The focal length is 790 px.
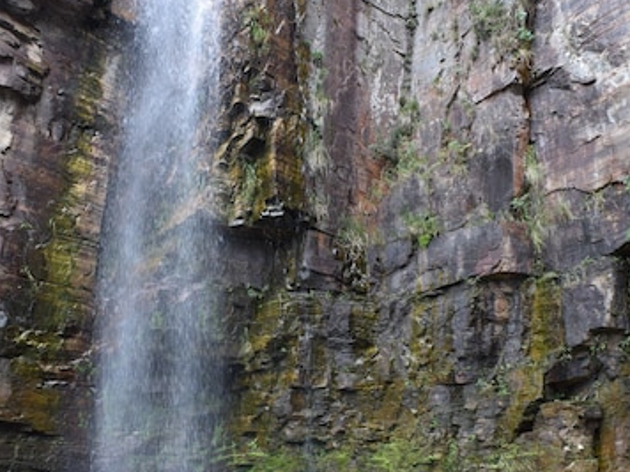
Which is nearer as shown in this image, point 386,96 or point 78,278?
point 78,278

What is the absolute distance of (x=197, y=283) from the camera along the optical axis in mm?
15026

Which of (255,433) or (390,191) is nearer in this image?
(255,433)

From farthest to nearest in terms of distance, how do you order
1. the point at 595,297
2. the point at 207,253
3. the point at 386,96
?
the point at 386,96
the point at 207,253
the point at 595,297

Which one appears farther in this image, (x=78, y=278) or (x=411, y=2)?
(x=411, y=2)

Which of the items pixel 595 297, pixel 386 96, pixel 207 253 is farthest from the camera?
pixel 386 96

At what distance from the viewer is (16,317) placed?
566 inches

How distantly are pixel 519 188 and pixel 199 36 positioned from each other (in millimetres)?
7641

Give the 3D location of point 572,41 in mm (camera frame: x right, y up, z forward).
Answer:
(4893, 3692, 15160)

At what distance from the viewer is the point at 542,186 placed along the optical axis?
14.7 meters

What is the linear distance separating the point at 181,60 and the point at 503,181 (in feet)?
24.4

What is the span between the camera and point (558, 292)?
13.5 m

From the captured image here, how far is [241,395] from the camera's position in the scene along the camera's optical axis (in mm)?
14897

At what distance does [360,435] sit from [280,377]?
1815 millimetres

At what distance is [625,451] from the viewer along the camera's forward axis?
11994 millimetres

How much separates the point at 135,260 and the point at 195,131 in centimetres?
294

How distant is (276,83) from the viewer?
16212 mm

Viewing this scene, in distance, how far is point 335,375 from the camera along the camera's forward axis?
1492cm

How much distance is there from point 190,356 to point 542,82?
857cm

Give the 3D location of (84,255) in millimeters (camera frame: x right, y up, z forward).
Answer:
(-4552, -389, 15675)

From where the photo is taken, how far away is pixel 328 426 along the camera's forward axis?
14.5 metres

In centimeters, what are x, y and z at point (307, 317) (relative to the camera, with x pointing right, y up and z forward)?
(-15, -156, 1516)

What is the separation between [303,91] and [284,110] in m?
0.89
